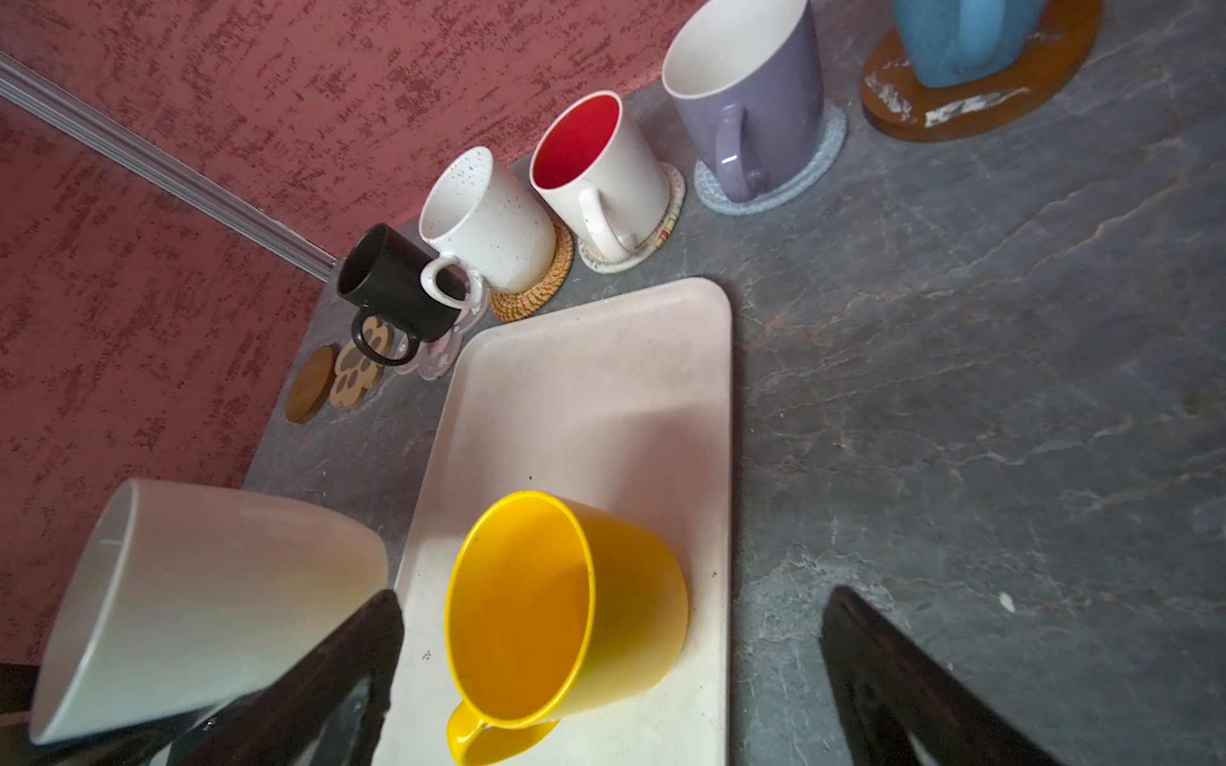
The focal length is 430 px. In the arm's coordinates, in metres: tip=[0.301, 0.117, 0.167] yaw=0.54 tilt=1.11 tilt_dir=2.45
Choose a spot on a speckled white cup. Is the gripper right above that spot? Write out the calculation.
Speckled white cup: pixel (487, 227)
Going straight down, the gripper lands at: (782, 631)
Error right in the image ≈ -0.148 m
Error up in the image ≈ 0.266 m
Image right, in the arm's axes = (cos(yaw), sin(yaw)) = (cos(0.54), sin(0.54)) = (0.858, 0.514)
Image up, in the arm's axes = (-sin(yaw), cos(yaw)) = (-0.514, 0.858)
Move = error right × image right + error up × image up = -0.148 × (0.858, 0.514) + 0.266 × (-0.514, 0.858) = (-0.264, 0.152) m
Target = tip + move = (0.301, 0.117) + (-0.264, 0.152) = (0.037, 0.269) m
Length of the move = √((-0.264)² + 0.152²) = 0.305 m
Lined up (within 0.02 m)? 0.305 ≥ 0.02, so no
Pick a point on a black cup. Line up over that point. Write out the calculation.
Black cup: pixel (380, 272)
Going straight down, the gripper lands at: (782, 631)
Error right in the image ≈ -0.279 m
Error up in the image ≈ 0.281 m
Image right, in the arm's axes = (cos(yaw), sin(yaw)) = (cos(0.54), sin(0.54)) = (0.858, 0.514)
Image up, in the arm's axes = (-sin(yaw), cos(yaw)) = (-0.514, 0.858)
Move = error right × image right + error up × image up = -0.279 × (0.858, 0.514) + 0.281 × (-0.514, 0.858) = (-0.384, 0.098) m
Target = tip + move = (0.301, 0.117) + (-0.384, 0.098) = (-0.083, 0.215) m
Length of the move = √((-0.384)² + 0.098²) = 0.396 m
Lined up already (within 0.02 m)? 0.396 ≥ 0.02, so no
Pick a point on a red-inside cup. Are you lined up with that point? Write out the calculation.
Red-inside cup: pixel (572, 145)
Going straight down, the gripper lands at: (782, 631)
Error right in the image ≈ -0.073 m
Error up in the image ≈ 0.319 m
Image right, in the arm's axes = (cos(yaw), sin(yaw)) = (cos(0.54), sin(0.54)) = (0.858, 0.514)
Image up, in the arm's axes = (-sin(yaw), cos(yaw)) = (-0.514, 0.858)
Move = error right × image right + error up × image up = -0.073 × (0.858, 0.514) + 0.319 × (-0.514, 0.858) = (-0.227, 0.236) m
Target = tip + move = (0.301, 0.117) + (-0.227, 0.236) = (0.074, 0.353) m
Length of the move = √((-0.227)² + 0.236²) = 0.327 m
Lined up (within 0.02 m)? 0.327 ≥ 0.02, so no
